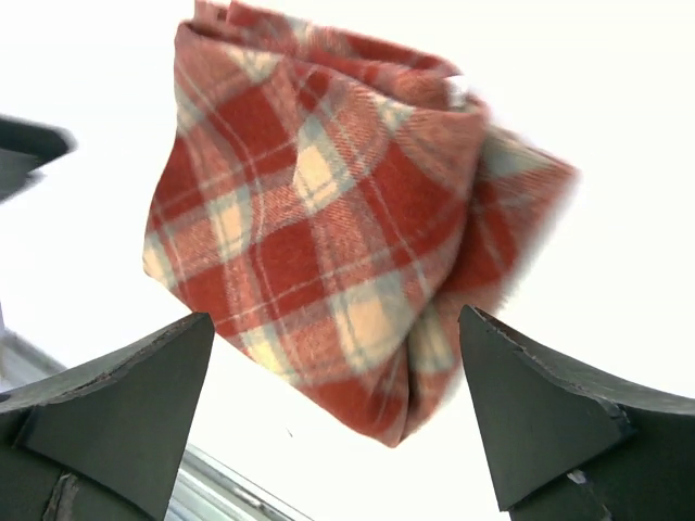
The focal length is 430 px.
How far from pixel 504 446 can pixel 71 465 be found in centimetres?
9.4

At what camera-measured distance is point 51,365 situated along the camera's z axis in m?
0.584

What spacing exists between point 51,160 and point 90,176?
20.2cm

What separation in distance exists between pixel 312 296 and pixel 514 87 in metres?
0.150

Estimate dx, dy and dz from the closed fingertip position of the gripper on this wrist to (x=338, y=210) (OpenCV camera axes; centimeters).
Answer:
(-0.1, -4.8, 7.8)

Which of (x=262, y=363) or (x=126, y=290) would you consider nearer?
(x=262, y=363)

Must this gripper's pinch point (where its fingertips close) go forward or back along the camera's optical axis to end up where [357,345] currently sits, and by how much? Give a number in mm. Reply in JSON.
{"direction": "forward", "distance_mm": 82}

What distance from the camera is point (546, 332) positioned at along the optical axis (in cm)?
22.2

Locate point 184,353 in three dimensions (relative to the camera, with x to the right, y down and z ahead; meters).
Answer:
(-0.048, 0.026, 0.124)

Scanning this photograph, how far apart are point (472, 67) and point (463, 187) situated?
68 millimetres

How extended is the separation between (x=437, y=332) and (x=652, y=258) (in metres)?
0.107

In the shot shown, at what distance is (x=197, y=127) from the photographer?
278 millimetres

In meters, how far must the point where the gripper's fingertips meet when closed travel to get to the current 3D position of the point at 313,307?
0.095

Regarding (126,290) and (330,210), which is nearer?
(330,210)

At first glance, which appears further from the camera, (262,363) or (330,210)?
(262,363)

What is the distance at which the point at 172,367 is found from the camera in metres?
0.116

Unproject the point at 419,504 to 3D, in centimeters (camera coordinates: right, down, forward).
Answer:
(4.7, 16.2, 28.7)

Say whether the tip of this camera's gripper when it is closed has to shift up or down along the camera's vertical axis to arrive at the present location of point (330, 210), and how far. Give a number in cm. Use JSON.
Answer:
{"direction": "up", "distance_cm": 4.8}

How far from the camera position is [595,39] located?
0.187 meters

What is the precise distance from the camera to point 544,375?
3.42 inches

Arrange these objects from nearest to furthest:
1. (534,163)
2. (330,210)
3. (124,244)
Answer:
(534,163), (330,210), (124,244)

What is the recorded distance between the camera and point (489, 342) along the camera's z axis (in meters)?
0.118

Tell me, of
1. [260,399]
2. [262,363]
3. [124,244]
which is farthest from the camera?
[124,244]

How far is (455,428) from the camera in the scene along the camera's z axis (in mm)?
261

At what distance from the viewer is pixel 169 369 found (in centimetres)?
11.4

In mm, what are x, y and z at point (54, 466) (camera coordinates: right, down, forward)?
(-49, 34, 70)
